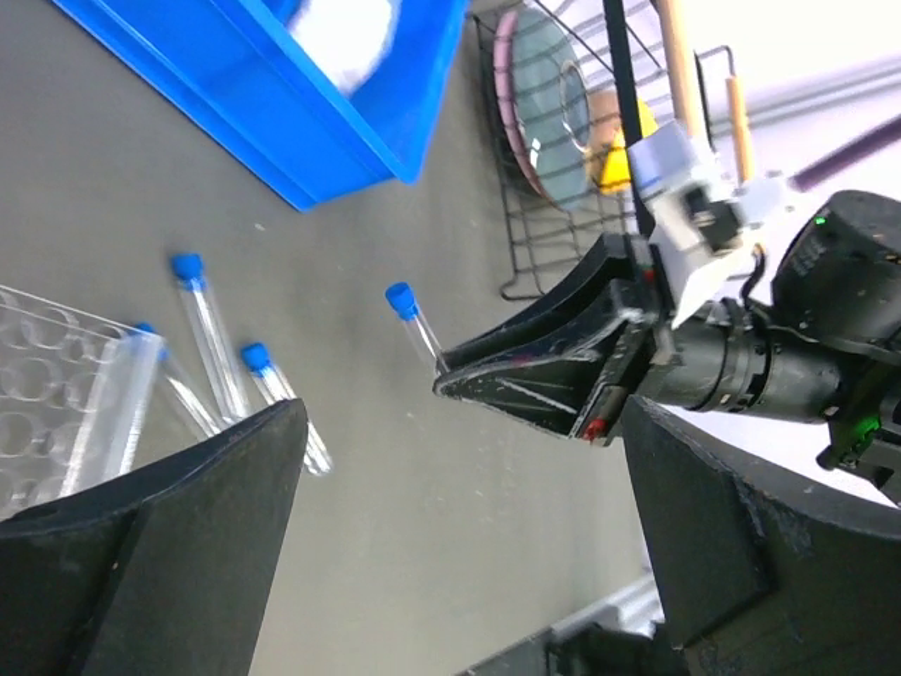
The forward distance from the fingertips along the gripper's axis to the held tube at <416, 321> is 10.4 cm.
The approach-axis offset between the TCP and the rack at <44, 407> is 3.3 cm.
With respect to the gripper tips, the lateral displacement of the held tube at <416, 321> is 2.3 cm to the left.
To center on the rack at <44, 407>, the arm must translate left.
